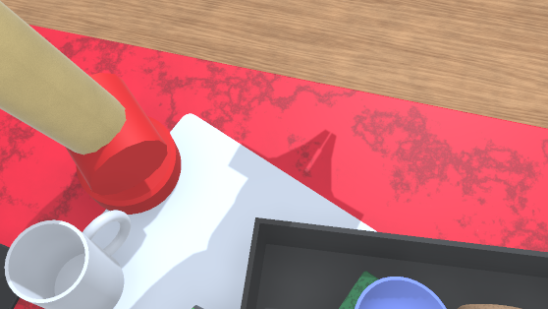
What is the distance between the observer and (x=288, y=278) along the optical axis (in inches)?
24.68

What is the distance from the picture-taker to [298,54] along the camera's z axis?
5.218 feet

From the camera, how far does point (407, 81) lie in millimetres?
1544

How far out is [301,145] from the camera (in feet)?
2.238

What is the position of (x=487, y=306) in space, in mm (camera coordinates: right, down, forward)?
(180, 128, 540)

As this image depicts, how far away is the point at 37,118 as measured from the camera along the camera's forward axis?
48.0 cm

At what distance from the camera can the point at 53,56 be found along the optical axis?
0.461 meters

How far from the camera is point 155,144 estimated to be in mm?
579

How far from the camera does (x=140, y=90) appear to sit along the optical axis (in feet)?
2.360

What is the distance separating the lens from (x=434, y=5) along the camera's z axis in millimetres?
1619

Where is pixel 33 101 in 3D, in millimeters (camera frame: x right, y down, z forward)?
(-164, -36, 458)

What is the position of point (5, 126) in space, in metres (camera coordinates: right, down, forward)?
(-0.286, -0.030, 0.713)
